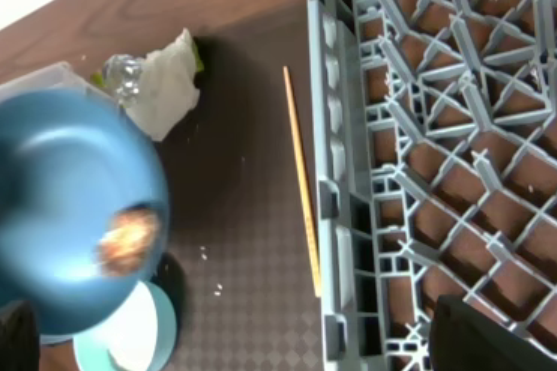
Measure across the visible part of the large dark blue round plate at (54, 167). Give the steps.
Real size ≈ 19.6 cm
Edges: (52, 90), (63, 338)
Apparent size = √((63 − 52)² + (338 − 90)²) = 248 px
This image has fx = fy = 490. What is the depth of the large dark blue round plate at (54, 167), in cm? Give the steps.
Depth = focal length × real size / apparent size = 490 × 19.6 / 248 = 38.7 cm
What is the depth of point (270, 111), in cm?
52.0
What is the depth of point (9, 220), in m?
0.435
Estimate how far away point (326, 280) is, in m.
0.333
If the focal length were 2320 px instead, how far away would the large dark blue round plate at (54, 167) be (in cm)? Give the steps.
Depth = focal length × real size / apparent size = 2320 × 19.6 / 248 = 183.4 cm
